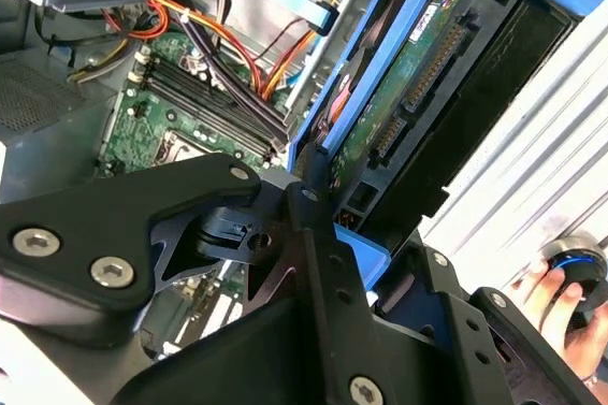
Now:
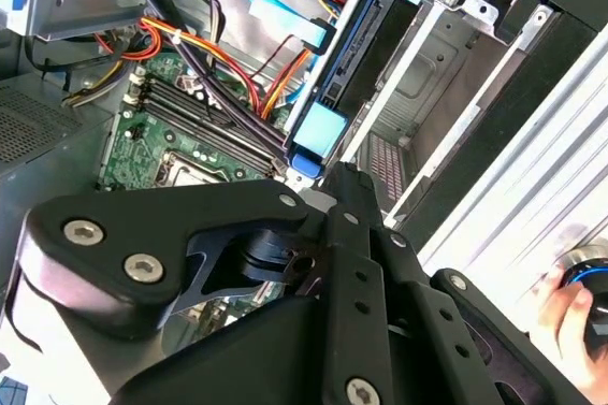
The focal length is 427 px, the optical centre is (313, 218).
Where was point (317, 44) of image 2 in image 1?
[321, 25]
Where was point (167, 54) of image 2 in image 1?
[172, 34]
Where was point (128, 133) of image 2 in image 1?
[131, 111]
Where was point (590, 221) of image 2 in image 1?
[572, 213]
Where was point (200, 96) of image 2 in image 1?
[203, 76]
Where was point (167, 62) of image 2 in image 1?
[171, 43]
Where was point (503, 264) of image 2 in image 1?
[488, 252]
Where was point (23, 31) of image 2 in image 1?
[40, 0]
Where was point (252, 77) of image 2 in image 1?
[254, 61]
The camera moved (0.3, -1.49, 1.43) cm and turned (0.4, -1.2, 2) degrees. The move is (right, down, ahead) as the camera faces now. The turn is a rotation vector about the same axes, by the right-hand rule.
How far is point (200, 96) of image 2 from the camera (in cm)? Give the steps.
Same point in image 1: (203, 76)
Lens distortion: small
With the camera's turn undone = (203, 76) rotated by (-0.4, 1.2, -2) degrees = (208, 84)
Shift in y = 84 - 96 = -12 px
Pixels from centre = 84 - 218 = -134 px
Depth = (focal length · move down - pixels from centre · move ahead) / shift = (427 · (-1.49) - (-134) · 1.43) / (-12) = (-636.23 - (-191.62)) / (-12) = -444.61 / (-12) = 37.1 cm
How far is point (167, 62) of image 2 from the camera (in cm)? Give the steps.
Same point in image 1: (171, 43)
Lens distortion: small
With the camera's turn undone = (171, 43) rotated by (-0.4, 1.2, -2) degrees = (175, 53)
Shift in y = 53 - 62 = -9 px, too small to triangulate
Depth by eye ≈ 37.0 cm
